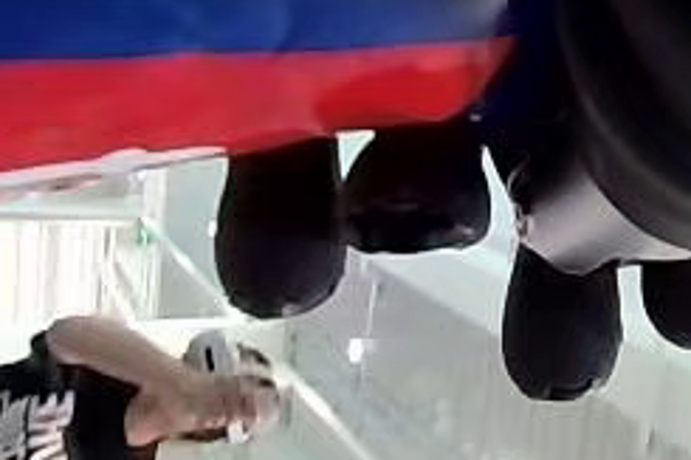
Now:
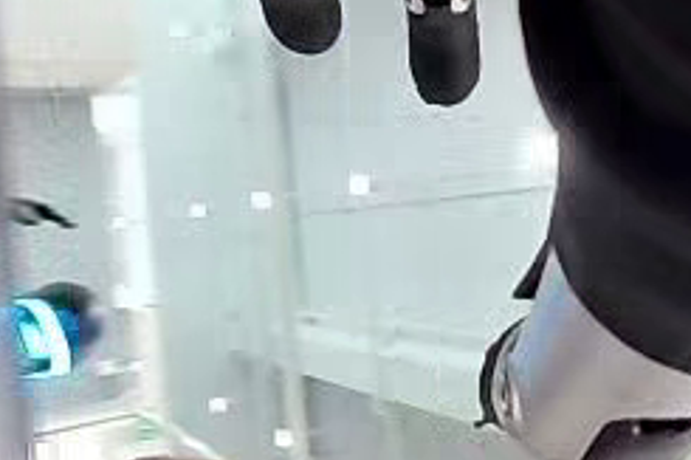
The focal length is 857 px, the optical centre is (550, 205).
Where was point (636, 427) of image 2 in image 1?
moved
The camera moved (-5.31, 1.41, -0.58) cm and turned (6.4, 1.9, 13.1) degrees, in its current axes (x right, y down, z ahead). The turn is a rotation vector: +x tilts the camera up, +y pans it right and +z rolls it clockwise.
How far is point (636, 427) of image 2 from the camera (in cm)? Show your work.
Match in image 1: it moved, so can't triangulate
Depth ≈ 18.8 cm
